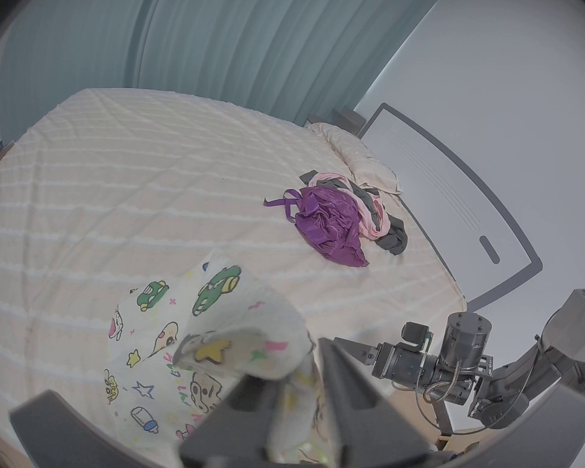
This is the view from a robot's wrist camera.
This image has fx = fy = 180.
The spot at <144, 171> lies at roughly 38.2cm from the camera.
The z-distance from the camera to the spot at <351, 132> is 140.9cm.
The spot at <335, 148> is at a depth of 105.1cm.
